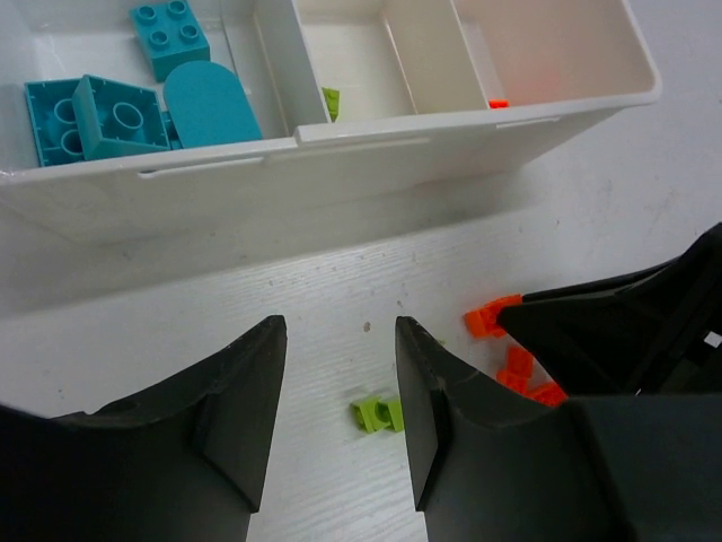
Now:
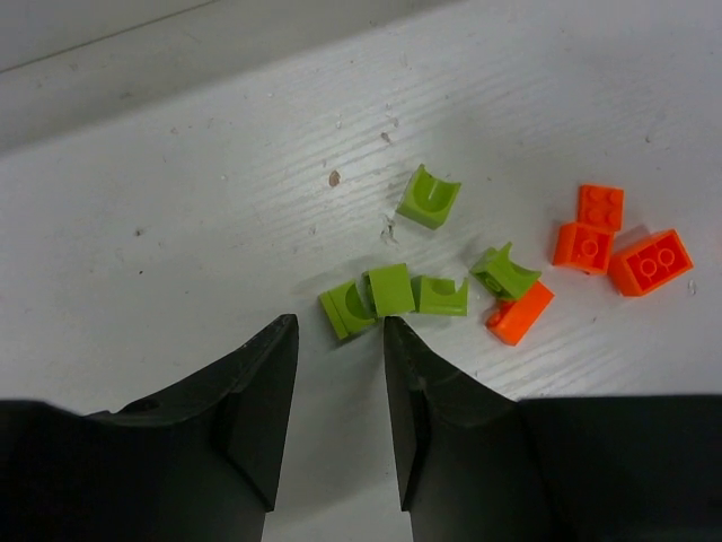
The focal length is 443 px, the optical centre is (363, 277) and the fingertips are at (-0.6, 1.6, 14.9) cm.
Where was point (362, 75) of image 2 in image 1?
[388, 263]
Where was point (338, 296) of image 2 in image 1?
[368, 405]
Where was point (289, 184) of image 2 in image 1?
[338, 326]
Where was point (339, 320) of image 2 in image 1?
[369, 421]
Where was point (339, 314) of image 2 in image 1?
[369, 418]
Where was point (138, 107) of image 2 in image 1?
[250, 265]
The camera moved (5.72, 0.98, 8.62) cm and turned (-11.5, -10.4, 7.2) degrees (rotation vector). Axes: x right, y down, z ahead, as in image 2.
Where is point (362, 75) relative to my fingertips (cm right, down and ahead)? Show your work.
Match in image 1: (388, 263)
Lens distortion: small
With the camera's turn undone = (388, 263) rotated by (11.5, 10.4, -7.2) degrees = (464, 162)
Parallax in x = 464 - 362 = 102 px
Pixels from centre = 464 - 363 = 101 px
Depth = (focal length · move right - pixels from centre · move ahead) / parallax = (443 · 5.72 - 101 · 8.62) / 102 = (2533.96 - 870.62) / 102 = 1663.34 / 102 = 16.3 cm
Right of the camera = (x - centre x) · depth / focal length = (362 - 363) · 16.3 / 443 = 0.0 cm
Down from the camera = (y - centre y) · depth / focal length = (75 - 277) · 16.3 / 443 = -7.4 cm
Offset = (right, down, depth) - fingertips = (0.0, -7.4, 16.3) - (-0.6, 1.6, 14.9) = (0.6, -9.0, 1.4) cm
Would closing now pinch that exact spot? no
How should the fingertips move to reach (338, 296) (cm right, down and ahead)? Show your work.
Match in image 1: (368, 405)
Lens distortion: small
With the camera's turn undone = (368, 405) rotated by (11.5, 10.4, -7.2) degrees = (458, 308)
Parallax in x = 458 - 338 = 120 px
Pixels from centre = 458 - 363 = 95 px
Depth = (focal length · move right - pixels from centre · move ahead) / parallax = (443 · 5.72 - 95 · 8.62) / 120 = (2533.96 - 818.9) / 120 = 1715.06 / 120 = 14.3 cm
Right of the camera = (x - centre x) · depth / focal length = (338 - 363) · 14.3 / 443 = -0.8 cm
Down from the camera = (y - centre y) · depth / focal length = (296 - 277) · 14.3 / 443 = 0.6 cm
Offset = (right, down, depth) - fingertips = (-0.8, 0.6, 14.3) - (-0.6, 1.6, 14.9) = (-0.2, -1.0, -0.6) cm
Would closing now pinch that exact spot? maybe
